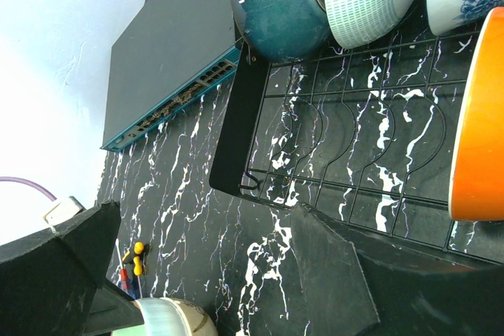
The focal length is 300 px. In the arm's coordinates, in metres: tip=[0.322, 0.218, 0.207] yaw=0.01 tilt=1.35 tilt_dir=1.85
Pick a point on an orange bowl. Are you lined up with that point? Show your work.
Orange bowl: pixel (483, 162)
Where the gripper would land if lowered straight down: (373, 238)
Offset right in the image ≈ 0.098 m
Offset up in the image ≈ 0.016 m
Image right, in the arm's axes = (cos(yaw), sin(yaw)) = (cos(0.01), sin(0.01)) = (1.000, 0.010)
Image up, in the arm's axes = (-sin(yaw), cos(yaw)) = (-0.010, 1.000)
Move = offset right × image right + offset up × image up = 0.098 × (1.000, 0.010) + 0.016 × (-0.010, 1.000) = (0.098, 0.017) m
Target = tip + move = (0.322, 0.218) + (0.098, 0.017) = (0.420, 0.235) m
Length of the move = √(0.098² + 0.017²) = 0.099 m
Lined up (within 0.02 m)? 0.099 ≥ 0.02, so no
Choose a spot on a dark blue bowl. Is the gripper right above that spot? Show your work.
Dark blue bowl: pixel (283, 26)
Where the gripper would land if lowered straight down: (373, 238)
Offset right in the image ≈ -0.002 m
Offset up in the image ≈ 0.178 m
Image right, in the arm's axes = (cos(yaw), sin(yaw)) = (cos(0.01), sin(0.01)) = (1.000, 0.010)
Image up, in the arm's axes = (-sin(yaw), cos(yaw)) = (-0.010, 1.000)
Move = offset right × image right + offset up × image up = -0.002 × (1.000, 0.010) + 0.178 × (-0.010, 1.000) = (-0.004, 0.178) m
Target = tip + move = (0.322, 0.218) + (-0.004, 0.178) = (0.318, 0.396) m
Length of the move = √((-0.004)² + 0.178²) = 0.178 m
Lined up (within 0.02 m)? 0.178 ≥ 0.02, so no
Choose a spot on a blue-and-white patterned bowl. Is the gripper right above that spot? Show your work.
Blue-and-white patterned bowl: pixel (452, 13)
Where the gripper would land if lowered straight down: (373, 238)
Offset right in the image ≈ 0.105 m
Offset up in the image ≈ 0.125 m
Image right, in the arm's axes = (cos(yaw), sin(yaw)) = (cos(0.01), sin(0.01)) = (1.000, 0.010)
Image up, in the arm's axes = (-sin(yaw), cos(yaw)) = (-0.010, 1.000)
Move = offset right × image right + offset up × image up = 0.105 × (1.000, 0.010) + 0.125 × (-0.010, 1.000) = (0.104, 0.126) m
Target = tip + move = (0.322, 0.218) + (0.104, 0.126) = (0.426, 0.344) m
Length of the move = √(0.104² + 0.126²) = 0.163 m
Lined up (within 0.02 m)? 0.163 ≥ 0.02, so no
